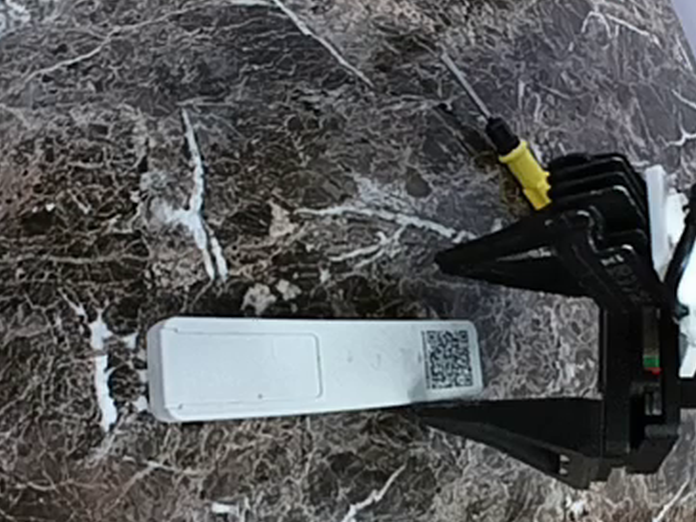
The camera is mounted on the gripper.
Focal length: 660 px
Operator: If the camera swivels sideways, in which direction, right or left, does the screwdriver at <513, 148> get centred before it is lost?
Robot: right
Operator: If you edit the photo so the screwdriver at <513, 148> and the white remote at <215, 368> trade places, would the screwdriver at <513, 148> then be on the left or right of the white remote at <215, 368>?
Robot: left
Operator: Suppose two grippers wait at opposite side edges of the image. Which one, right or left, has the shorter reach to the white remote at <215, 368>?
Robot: left
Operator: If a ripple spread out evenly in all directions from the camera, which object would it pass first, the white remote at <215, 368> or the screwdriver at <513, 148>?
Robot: the white remote
